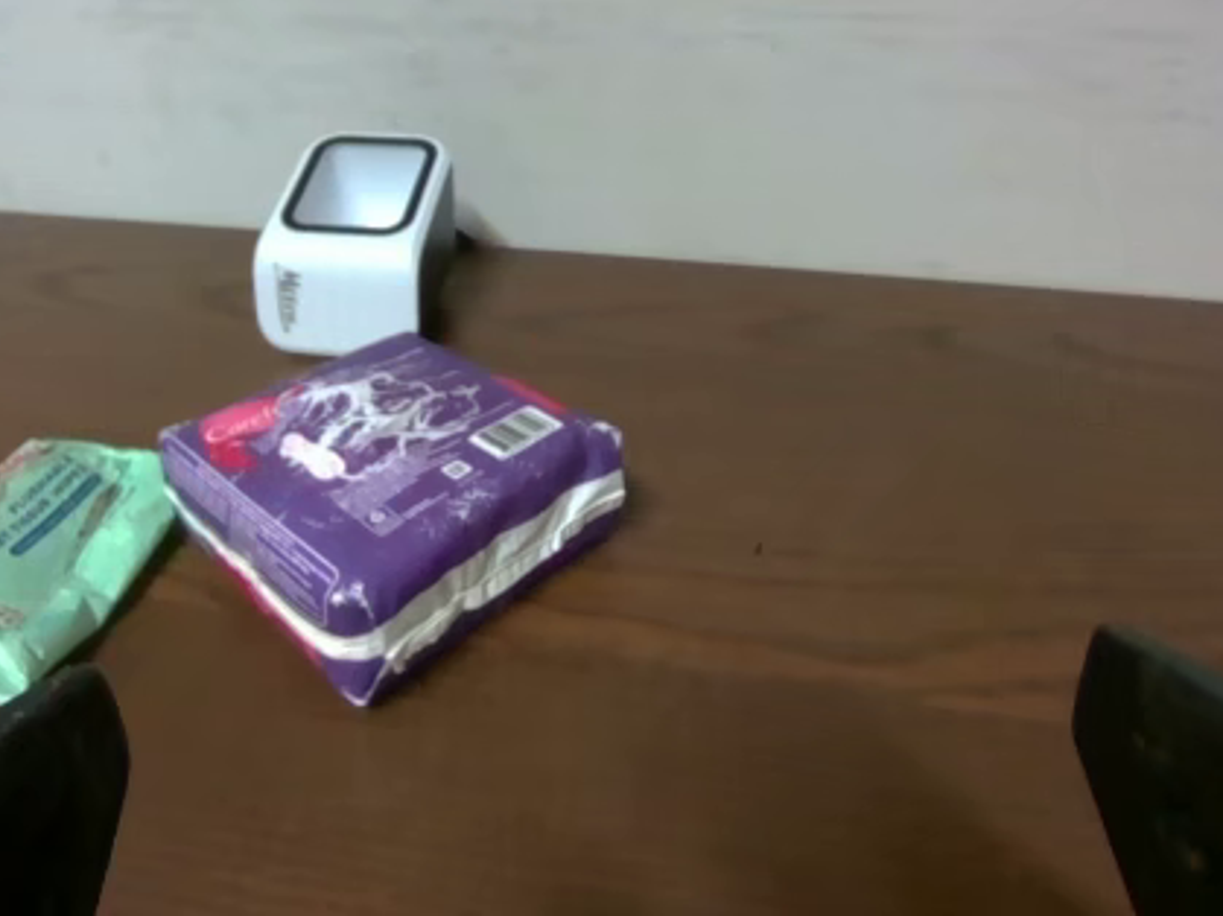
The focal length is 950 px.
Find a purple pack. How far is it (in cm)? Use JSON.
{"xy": [398, 482], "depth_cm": 31.0}
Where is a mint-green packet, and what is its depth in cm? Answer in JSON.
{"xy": [10, 576], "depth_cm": 31.4}
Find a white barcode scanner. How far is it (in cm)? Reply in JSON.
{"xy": [354, 255], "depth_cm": 46.8}
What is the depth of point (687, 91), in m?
0.554
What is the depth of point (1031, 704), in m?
0.306
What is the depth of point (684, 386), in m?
0.479
